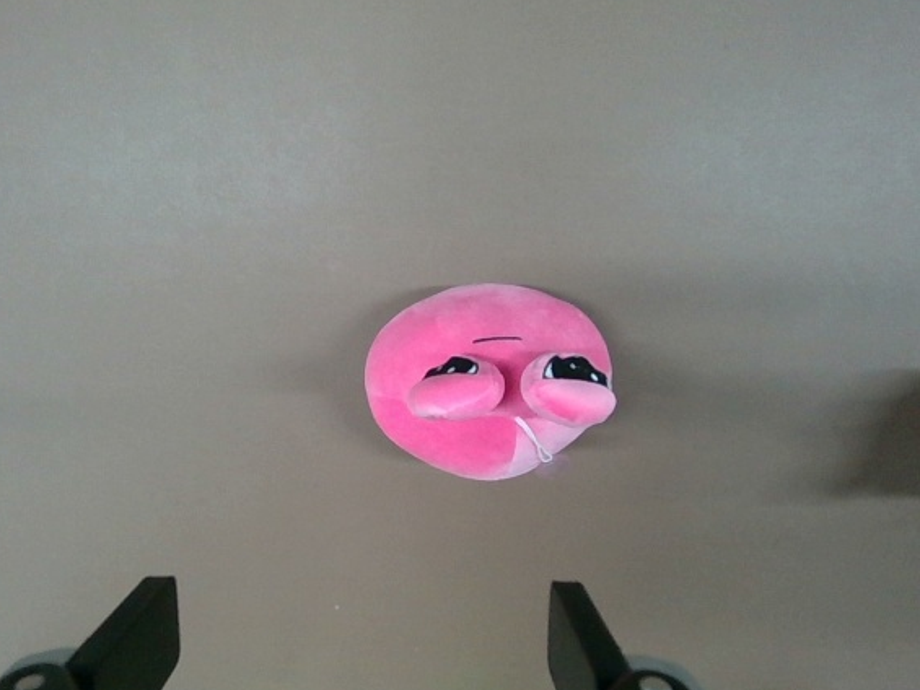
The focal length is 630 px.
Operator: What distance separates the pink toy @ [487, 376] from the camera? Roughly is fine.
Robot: approximately 39 cm
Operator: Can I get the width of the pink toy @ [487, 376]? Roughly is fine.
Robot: approximately 19 cm
